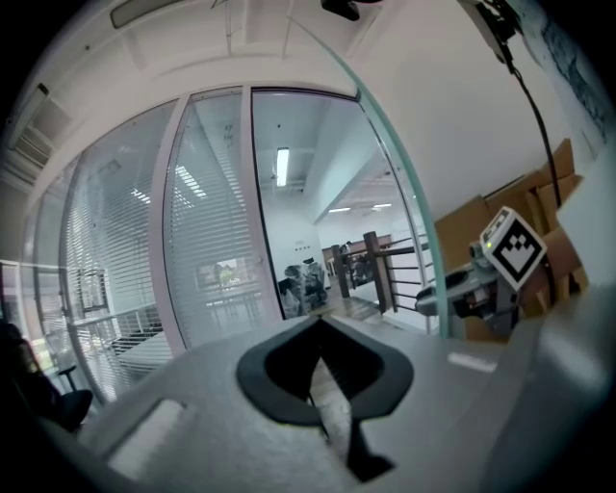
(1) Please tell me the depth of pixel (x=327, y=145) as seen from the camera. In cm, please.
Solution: 227.3 centimetres
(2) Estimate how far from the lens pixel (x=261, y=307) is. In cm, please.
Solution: 49.3 centimetres
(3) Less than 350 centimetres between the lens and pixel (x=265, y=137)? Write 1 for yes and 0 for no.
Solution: 1
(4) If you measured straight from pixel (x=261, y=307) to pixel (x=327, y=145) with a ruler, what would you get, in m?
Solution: 2.707 metres
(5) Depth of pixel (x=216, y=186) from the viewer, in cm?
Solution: 50.4 centimetres
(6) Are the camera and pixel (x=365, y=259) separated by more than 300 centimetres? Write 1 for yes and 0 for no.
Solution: 1
